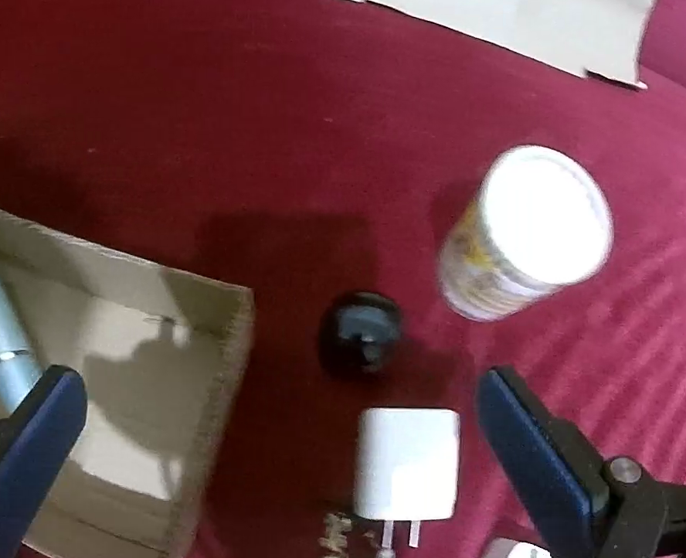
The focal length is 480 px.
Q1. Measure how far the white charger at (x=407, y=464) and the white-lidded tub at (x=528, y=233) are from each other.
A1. The distance is about 10.9 centimeters.

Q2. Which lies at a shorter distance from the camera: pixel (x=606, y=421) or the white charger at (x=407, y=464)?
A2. The white charger at (x=407, y=464) is in front.

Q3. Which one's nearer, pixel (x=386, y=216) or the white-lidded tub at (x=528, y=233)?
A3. The white-lidded tub at (x=528, y=233) sits closer.

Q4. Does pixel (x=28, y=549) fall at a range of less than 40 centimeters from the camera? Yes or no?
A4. yes

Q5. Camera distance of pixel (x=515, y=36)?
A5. 32.4 centimeters.

